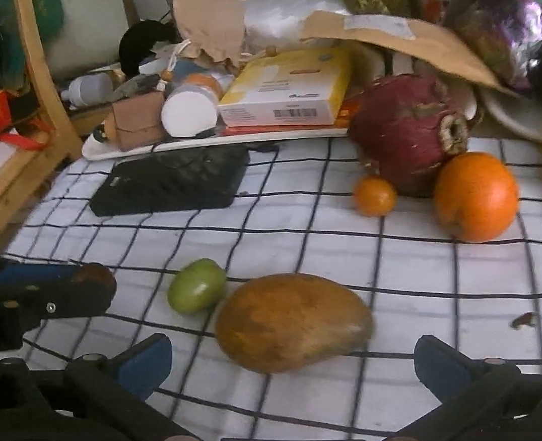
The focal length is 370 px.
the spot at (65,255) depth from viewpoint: 300 mm
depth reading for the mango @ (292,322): 164 mm
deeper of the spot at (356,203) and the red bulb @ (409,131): The spot at (356,203)
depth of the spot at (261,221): 264 mm
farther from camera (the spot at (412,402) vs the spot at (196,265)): The spot at (196,265)
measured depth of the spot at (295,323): 163 mm
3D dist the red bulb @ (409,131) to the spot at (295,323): 124 mm
